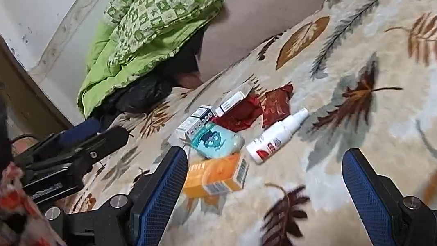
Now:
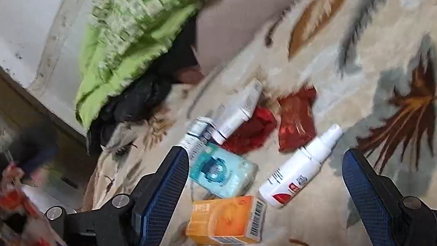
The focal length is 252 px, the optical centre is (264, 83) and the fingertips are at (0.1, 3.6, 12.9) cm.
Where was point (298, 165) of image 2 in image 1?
[275, 131]
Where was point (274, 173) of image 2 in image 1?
[258, 136]
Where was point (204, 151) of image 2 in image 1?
[204, 127]
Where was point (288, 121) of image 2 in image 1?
[271, 104]
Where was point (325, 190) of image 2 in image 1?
[293, 149]
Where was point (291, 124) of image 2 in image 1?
[273, 106]
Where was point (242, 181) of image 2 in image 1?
[232, 148]
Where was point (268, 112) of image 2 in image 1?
[256, 100]
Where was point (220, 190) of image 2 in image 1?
[214, 154]
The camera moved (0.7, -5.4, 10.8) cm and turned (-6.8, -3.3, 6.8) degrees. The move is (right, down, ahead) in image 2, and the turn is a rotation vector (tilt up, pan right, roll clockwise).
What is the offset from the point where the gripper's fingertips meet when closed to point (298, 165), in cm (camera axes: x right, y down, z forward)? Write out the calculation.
Same point in image 1: (275, 131)
Lens distortion: small
Without the rotation = (275, 131) rotated by (6.8, 3.3, -6.8) degrees = (293, 98)
Shift in y = 98 - 165 = -67 px
Pixels from centre = 98 - 83 = 15 px
Depth = (focal length * move down - pixels from centre * move ahead) / shift = (252 * (-5.4) - 15 * 10.8) / (-67) = (-1360.8 - 162) / (-67) = -1522.8 / (-67) = 22.7 cm
Right of the camera: about 3.2 cm
Down from the camera: about 7.7 cm
Offset = (right, down, depth) - fingertips = (3.2, 7.7, 22.7) - (0.1, 3.6, 12.9) = (3.1, 4.1, 9.8) cm
Would closing now pinch that exact spot? no
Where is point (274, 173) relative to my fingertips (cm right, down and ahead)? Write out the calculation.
Same point in image 1: (258, 136)
Lens distortion: small
Without the rotation = (258, 136) rotated by (6.8, 3.3, -6.8) degrees = (277, 105)
Shift in y = 105 - 173 = -68 px
Pixels from centre = 105 - 83 = 22 px
Depth = (focal length * move down - pixels from centre * move ahead) / shift = (252 * (-5.4) - 22 * 10.8) / (-68) = (-1360.8 - 237.6) / (-68) = -1598.4 / (-68) = 23.5 cm
Right of the camera: about 1.0 cm
Down from the camera: about 8.8 cm
Offset = (right, down, depth) - fingertips = (1.0, 8.8, 23.5) - (0.1, 3.6, 12.9) = (0.9, 5.2, 10.6) cm
Would closing now pinch that exact spot? no
